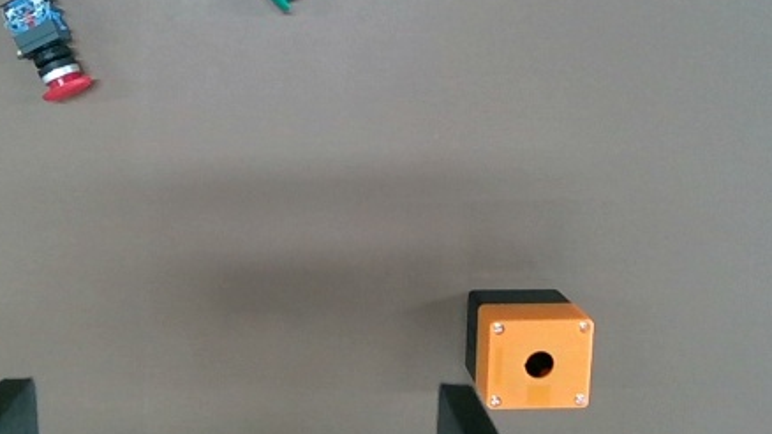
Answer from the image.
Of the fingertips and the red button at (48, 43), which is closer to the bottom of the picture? the fingertips
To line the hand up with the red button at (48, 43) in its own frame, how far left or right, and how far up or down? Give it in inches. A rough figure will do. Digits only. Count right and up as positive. (-6, 4)
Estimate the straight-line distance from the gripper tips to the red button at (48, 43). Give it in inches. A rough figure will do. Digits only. 16
